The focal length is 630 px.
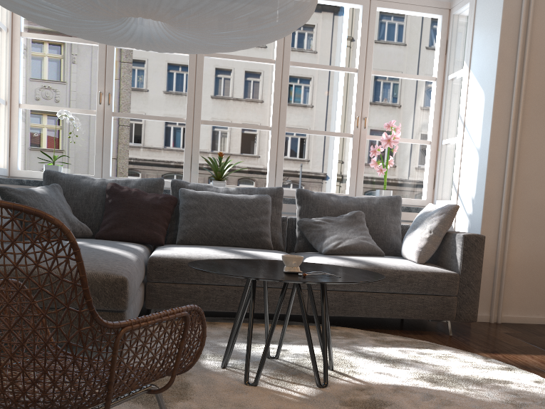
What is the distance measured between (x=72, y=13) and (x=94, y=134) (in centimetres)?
5992

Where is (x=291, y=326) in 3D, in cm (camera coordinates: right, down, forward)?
(11, 75, 380)

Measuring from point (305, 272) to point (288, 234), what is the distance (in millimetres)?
2105

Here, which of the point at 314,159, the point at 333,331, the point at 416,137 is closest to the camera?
the point at 333,331

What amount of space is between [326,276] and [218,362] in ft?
2.31

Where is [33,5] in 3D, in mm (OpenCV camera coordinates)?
(-951, -786, 2653)

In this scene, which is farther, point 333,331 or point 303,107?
point 303,107

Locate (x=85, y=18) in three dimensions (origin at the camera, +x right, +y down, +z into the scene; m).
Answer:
(-0.76, -0.75, 2.71)

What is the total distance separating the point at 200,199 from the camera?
441 cm

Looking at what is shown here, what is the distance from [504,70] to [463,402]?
9.35 feet

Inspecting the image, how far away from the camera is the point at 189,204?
14.4ft

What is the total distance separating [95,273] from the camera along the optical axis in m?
2.66

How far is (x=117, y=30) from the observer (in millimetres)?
2915

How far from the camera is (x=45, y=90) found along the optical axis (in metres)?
60.4

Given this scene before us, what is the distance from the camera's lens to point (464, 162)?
4894mm

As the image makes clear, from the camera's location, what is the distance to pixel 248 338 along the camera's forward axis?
2547 mm

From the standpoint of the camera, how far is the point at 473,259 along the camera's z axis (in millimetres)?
3885

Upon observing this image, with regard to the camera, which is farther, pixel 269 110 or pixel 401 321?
pixel 269 110

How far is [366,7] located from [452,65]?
43.0ft

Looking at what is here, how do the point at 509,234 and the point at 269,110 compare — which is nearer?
the point at 509,234

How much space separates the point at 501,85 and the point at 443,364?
232 centimetres

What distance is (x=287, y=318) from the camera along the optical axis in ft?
9.55

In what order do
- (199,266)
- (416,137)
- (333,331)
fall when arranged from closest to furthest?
1. (199,266)
2. (333,331)
3. (416,137)
